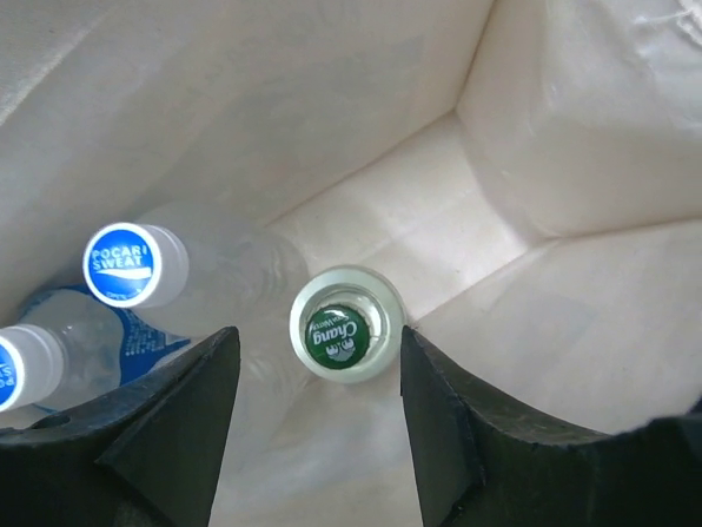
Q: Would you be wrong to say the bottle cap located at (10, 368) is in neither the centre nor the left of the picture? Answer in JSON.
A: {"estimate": "yes"}
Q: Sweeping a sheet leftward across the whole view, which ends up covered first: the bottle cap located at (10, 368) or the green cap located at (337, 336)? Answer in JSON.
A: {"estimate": "the green cap"}
